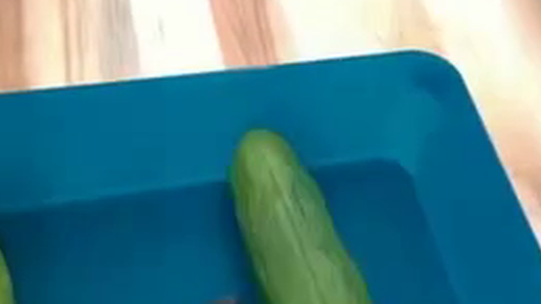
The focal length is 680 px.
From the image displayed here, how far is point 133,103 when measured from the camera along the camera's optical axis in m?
0.292

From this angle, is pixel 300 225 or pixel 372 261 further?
pixel 372 261

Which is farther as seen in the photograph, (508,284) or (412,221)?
(412,221)

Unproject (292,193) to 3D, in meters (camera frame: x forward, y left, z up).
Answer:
(0.289, -0.010, -0.018)

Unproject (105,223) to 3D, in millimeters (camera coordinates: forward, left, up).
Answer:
(319, 75, -33)

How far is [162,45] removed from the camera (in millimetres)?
389

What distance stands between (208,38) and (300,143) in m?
0.097

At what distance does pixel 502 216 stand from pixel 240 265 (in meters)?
0.119

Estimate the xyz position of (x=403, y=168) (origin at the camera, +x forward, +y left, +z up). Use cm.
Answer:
(34.9, -7.0, -0.9)

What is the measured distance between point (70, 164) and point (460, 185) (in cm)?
17.5

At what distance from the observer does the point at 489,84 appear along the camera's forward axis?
39.0 centimetres

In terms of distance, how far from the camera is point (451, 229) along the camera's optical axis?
0.314m

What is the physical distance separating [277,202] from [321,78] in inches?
2.39

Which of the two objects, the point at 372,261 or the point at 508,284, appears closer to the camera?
the point at 508,284

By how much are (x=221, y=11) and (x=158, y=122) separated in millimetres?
127

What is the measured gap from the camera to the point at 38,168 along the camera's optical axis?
1.009 feet

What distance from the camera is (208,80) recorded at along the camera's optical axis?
0.959ft

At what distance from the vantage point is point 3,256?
307mm

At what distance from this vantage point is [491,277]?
0.283 metres

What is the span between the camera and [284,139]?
0.328 metres

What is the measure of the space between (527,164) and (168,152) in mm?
189
